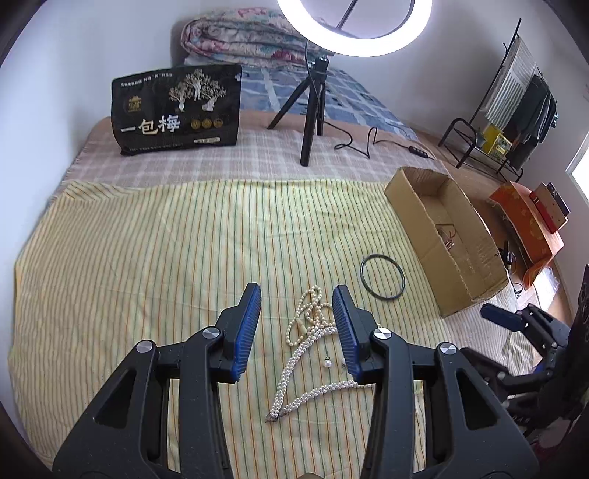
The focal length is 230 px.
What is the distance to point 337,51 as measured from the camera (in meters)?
0.282

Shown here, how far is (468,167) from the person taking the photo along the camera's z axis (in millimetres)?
1631

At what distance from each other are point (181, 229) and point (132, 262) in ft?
0.248

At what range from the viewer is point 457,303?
0.781 feet

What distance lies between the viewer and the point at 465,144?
70.74 inches

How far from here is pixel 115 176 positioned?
0.278 meters

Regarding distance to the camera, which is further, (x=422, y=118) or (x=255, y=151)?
(x=422, y=118)

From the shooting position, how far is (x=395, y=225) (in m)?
0.348

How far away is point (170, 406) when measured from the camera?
140 mm

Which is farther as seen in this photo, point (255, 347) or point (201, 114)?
point (201, 114)

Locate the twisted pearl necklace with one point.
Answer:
(286, 373)

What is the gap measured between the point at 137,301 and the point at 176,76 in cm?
33.4

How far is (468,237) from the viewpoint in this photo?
35.8 cm

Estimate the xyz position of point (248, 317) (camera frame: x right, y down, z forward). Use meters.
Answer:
(-0.021, 0.037, 0.094)

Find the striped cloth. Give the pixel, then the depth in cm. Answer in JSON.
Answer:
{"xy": [147, 258], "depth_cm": 22.1}

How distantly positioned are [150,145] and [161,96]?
0.294 ft

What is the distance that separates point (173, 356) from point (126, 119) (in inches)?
15.43

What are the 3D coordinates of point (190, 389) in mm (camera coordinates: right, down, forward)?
(-30, 45, 48)
